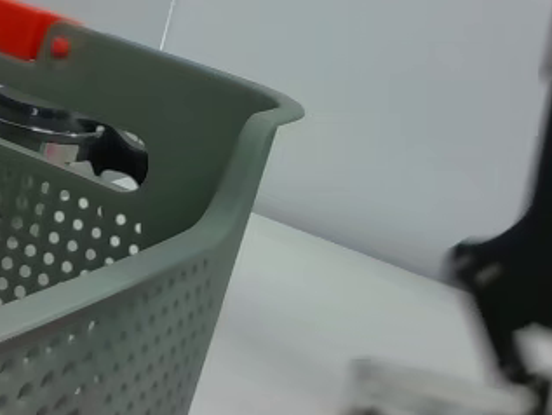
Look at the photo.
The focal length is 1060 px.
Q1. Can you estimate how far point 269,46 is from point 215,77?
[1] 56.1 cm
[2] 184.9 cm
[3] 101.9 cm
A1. 1

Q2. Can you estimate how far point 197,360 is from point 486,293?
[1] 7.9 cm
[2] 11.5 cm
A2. 2

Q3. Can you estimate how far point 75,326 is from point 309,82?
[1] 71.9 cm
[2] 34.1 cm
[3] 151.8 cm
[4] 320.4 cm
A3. 1

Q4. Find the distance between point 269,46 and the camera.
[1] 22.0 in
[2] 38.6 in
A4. 2

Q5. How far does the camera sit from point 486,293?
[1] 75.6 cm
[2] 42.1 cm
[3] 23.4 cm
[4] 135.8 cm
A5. 2

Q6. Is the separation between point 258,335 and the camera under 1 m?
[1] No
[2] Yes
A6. 2

